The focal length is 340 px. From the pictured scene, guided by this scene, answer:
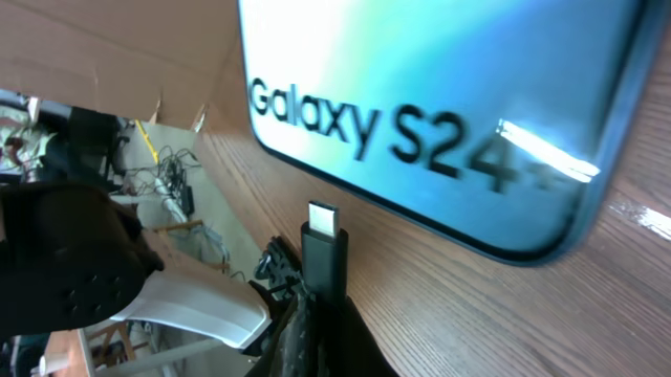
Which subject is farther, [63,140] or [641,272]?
[63,140]

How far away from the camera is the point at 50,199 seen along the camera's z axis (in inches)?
9.11

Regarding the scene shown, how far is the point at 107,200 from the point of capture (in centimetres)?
25.5

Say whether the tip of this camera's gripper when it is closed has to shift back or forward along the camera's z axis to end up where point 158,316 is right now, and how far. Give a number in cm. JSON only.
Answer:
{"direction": "forward", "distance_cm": 19.8}

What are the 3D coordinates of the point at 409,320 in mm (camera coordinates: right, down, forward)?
(104, 180, 457)

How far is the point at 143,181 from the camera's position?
3.650 m

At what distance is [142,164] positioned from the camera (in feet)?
12.194

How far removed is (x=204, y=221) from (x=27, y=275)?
2.708 meters

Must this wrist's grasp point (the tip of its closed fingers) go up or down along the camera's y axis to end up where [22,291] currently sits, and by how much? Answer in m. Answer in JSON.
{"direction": "down", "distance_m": 0.024}

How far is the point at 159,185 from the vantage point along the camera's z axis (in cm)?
337.1

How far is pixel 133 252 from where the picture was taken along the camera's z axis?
236 millimetres

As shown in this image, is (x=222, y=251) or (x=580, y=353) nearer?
(x=580, y=353)

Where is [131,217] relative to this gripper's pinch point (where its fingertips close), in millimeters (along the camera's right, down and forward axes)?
(-161, -11, 177)

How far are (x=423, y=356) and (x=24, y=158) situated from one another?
459.0 cm

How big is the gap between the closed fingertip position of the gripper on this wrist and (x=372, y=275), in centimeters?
41.9

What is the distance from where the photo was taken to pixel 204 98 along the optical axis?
2.802 ft

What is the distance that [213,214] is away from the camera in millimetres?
2669

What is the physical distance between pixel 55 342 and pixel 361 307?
76.15 inches

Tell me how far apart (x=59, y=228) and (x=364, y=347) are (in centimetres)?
23.3

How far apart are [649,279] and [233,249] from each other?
240.1cm

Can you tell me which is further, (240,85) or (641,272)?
(240,85)

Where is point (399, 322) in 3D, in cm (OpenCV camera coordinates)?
(9.3, 18.5, 46.6)

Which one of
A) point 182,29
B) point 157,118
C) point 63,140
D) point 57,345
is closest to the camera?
point 182,29

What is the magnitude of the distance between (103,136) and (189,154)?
6.024 feet

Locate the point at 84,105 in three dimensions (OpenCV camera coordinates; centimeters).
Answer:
(-51.5, -17.0, 69.9)

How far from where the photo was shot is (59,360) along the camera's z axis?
1585 mm

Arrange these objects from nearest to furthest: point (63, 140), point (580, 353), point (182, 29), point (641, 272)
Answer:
point (641, 272)
point (580, 353)
point (182, 29)
point (63, 140)
